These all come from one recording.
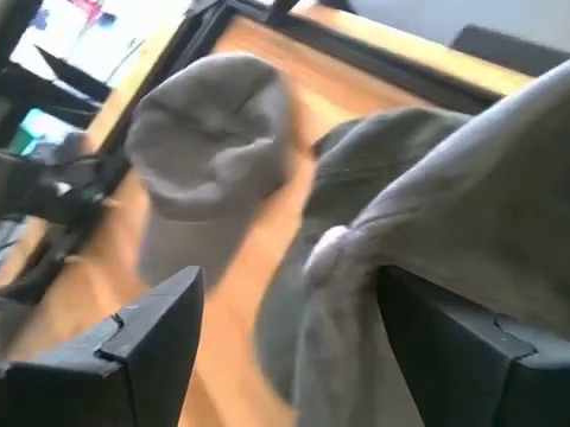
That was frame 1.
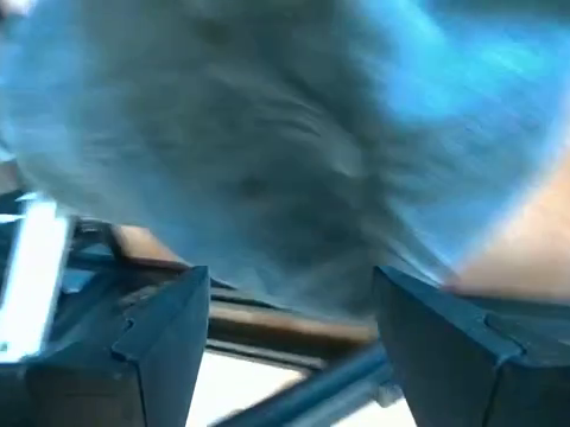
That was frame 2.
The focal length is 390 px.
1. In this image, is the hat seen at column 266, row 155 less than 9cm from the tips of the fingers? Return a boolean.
True
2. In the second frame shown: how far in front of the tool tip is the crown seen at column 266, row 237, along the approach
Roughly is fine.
Around 4cm
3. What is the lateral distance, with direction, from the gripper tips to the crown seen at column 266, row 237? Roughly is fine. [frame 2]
Left: 1cm
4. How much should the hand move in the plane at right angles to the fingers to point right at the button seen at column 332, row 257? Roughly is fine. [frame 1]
Right: 1cm, up: 1cm
